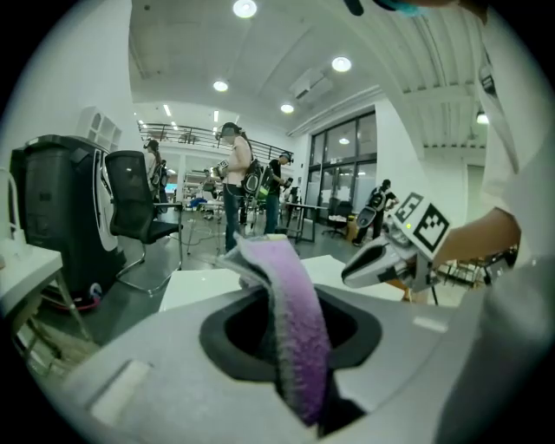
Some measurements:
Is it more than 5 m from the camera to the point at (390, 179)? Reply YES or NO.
NO.
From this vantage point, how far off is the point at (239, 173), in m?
1.198 m.
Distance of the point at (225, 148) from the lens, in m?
4.689 m.
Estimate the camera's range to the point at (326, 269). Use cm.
55.6 cm.
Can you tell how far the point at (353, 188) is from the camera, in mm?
4124 mm.
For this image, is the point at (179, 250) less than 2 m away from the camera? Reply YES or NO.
YES.
